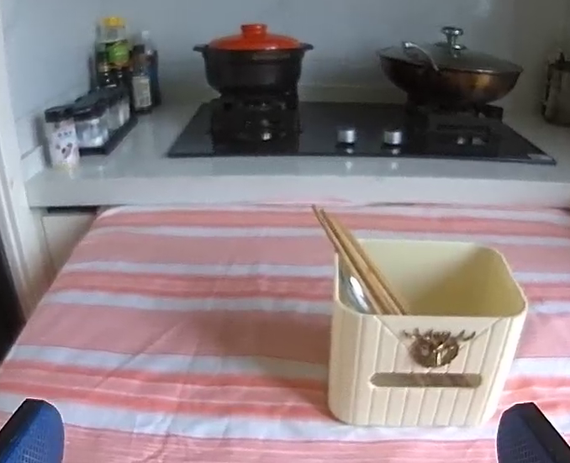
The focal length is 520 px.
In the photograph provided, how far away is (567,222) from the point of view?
817mm

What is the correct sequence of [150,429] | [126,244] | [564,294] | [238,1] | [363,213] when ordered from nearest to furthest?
[150,429], [564,294], [126,244], [363,213], [238,1]

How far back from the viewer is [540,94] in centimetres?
132.8

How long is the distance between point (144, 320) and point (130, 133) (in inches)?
25.11

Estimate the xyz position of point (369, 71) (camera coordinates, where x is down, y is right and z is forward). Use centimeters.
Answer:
(-42.7, 22.5, 132.9)

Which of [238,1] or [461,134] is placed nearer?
[461,134]

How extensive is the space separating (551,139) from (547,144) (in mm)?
60

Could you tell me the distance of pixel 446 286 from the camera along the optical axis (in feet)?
1.65

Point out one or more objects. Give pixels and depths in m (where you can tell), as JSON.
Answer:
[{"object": "cream holder", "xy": [425, 334], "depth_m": 0.387}, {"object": "spoon", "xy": [360, 292]}]

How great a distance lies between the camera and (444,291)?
503mm

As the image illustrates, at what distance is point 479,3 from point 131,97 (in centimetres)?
94.5

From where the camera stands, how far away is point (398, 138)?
0.96 metres

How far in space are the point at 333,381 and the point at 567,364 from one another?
0.27m

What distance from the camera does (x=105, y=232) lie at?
0.78m

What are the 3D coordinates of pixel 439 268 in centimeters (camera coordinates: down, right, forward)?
(3.6, 15.3, 49.9)

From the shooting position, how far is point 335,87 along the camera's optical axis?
134.7cm

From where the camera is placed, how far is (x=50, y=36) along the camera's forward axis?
92.0 centimetres

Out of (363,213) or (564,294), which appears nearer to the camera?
(564,294)
